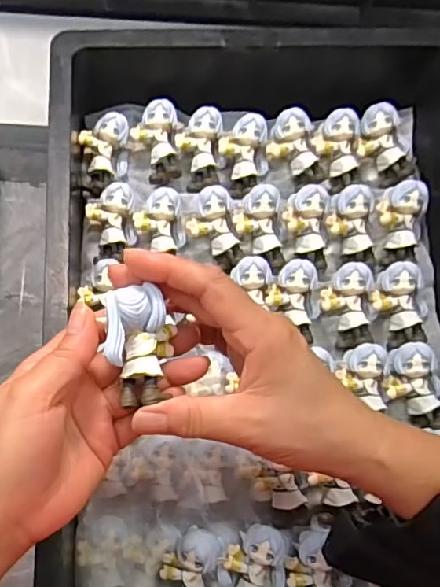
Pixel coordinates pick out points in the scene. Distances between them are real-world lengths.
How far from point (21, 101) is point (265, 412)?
0.390m

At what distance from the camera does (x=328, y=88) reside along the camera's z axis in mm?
505

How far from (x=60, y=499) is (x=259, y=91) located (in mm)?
383

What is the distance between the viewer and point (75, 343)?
0.242m

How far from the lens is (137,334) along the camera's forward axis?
0.263 m

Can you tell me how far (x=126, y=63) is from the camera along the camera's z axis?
445mm

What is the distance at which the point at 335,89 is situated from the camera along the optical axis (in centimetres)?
50.6

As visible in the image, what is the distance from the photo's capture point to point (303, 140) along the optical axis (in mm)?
476

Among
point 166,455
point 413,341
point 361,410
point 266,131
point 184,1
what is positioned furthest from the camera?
point 184,1

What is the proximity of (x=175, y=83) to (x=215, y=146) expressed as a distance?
61mm

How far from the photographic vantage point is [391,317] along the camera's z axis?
432 mm

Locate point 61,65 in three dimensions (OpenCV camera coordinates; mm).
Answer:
(-118, -155, 408)

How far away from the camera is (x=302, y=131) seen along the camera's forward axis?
47.4 cm

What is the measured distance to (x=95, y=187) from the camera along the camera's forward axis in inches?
17.01

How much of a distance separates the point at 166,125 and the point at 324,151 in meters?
0.126

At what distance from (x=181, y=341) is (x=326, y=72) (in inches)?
11.93

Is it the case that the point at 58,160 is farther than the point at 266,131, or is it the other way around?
the point at 266,131

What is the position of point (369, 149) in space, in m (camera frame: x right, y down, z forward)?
(0.108, -0.101, 0.485)

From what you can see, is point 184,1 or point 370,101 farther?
point 184,1

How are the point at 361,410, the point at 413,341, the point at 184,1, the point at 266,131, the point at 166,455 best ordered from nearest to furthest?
the point at 361,410 → the point at 166,455 → the point at 413,341 → the point at 266,131 → the point at 184,1

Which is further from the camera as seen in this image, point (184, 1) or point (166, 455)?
point (184, 1)

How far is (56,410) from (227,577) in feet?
0.608

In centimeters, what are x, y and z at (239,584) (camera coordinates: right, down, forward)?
(1.4, 19.4, 32.4)
